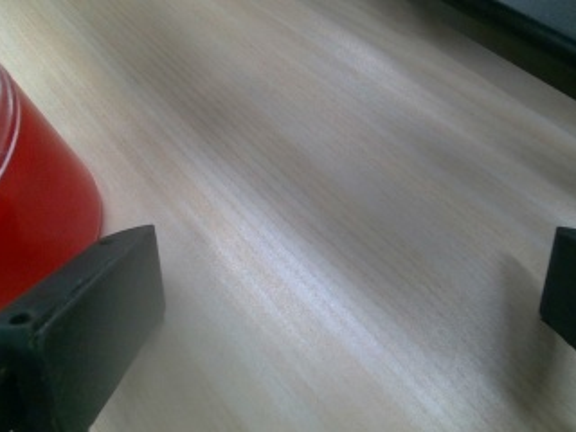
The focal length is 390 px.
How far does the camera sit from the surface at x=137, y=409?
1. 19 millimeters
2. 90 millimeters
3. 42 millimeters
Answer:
2. 90 millimeters
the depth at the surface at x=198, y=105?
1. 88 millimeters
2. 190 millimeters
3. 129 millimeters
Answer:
3. 129 millimeters
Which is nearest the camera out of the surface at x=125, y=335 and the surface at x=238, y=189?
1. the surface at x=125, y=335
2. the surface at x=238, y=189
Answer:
1. the surface at x=125, y=335
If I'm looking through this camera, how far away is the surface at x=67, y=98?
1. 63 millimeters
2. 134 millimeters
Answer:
2. 134 millimeters
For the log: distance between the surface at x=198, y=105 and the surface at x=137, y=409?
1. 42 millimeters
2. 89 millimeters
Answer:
2. 89 millimeters
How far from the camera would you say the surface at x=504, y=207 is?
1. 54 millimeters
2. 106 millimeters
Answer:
2. 106 millimeters
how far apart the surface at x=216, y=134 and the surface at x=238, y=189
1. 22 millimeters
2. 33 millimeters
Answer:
1. 22 millimeters
